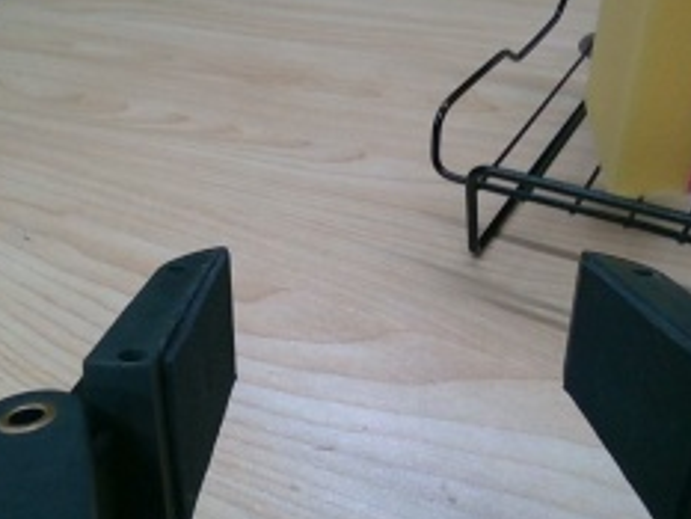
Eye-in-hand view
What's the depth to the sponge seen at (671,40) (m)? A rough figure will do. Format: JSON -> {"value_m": 0.18}
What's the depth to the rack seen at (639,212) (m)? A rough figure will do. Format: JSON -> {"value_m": 0.20}
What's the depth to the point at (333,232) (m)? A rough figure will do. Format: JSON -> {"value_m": 0.28}
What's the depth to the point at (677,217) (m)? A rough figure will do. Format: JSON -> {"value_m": 0.19}
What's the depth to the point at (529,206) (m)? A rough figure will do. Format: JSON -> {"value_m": 0.28}
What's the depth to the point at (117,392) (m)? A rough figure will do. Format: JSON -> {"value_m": 0.07}
